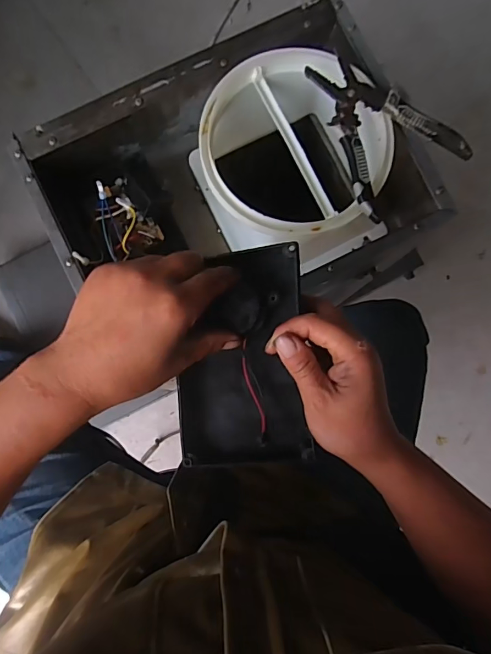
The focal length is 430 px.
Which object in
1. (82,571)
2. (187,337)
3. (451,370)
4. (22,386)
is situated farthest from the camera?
(451,370)

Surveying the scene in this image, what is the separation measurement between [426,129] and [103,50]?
103.2 centimetres

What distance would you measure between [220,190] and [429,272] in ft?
2.551

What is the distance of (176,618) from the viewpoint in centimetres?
21.7

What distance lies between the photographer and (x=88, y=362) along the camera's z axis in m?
0.250

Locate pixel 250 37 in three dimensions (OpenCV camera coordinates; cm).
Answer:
(0.4, -32.0, 51.0)

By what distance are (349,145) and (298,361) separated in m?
0.266

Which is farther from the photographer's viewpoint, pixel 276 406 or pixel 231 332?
pixel 276 406

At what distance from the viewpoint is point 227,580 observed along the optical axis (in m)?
0.244

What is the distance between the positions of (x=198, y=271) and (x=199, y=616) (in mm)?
200

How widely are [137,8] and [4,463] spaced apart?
135.3 cm

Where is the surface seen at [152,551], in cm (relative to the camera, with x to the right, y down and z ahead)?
(-7.7, 18.6, 33.9)

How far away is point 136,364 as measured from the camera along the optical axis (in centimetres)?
25.3

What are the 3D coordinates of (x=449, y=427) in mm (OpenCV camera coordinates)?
(480, 242, 1035)

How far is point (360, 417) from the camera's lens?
0.916 ft

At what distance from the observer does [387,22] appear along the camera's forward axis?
1.248 metres

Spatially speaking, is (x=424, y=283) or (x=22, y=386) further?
(x=424, y=283)

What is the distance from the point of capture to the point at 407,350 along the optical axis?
22.87 inches

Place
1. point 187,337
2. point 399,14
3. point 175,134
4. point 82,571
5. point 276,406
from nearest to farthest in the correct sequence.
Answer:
point 187,337, point 276,406, point 82,571, point 175,134, point 399,14

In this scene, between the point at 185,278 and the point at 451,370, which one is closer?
the point at 185,278

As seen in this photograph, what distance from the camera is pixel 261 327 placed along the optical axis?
1.076 ft

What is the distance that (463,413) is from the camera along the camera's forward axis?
1.043 meters

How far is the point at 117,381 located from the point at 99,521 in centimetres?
26.1
